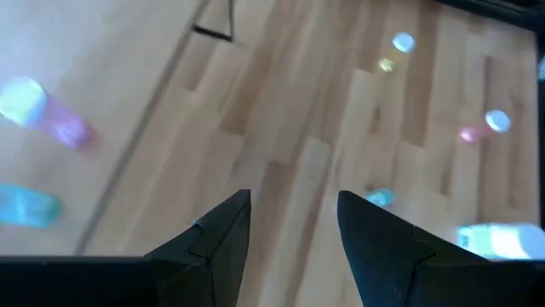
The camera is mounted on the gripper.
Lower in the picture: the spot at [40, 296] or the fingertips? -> The spot at [40, 296] is lower in the picture.
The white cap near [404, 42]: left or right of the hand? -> The white cap near [404, 42]? right.
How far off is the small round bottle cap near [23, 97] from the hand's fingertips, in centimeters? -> approx 18.9 cm
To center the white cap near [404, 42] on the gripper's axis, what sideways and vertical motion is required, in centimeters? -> The gripper should go 17.9 cm right and 7.5 cm up.
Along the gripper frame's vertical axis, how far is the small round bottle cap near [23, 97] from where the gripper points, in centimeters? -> It's 3.1 cm up in the gripper's frame.
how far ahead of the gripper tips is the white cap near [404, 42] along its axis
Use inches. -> Close to 13.4 in.
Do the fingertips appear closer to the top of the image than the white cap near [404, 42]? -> No.
